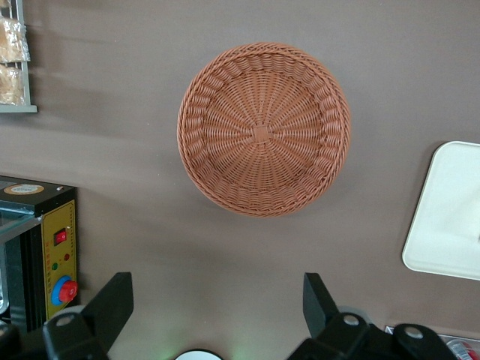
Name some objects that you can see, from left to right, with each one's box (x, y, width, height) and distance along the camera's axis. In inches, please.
1. black and yellow machine: [0, 176, 78, 157], 20.2 in
2. brown wicker basket: [178, 43, 172, 174], 20.9 in
3. white plastic tray: [403, 141, 77, 139], 22.5 in

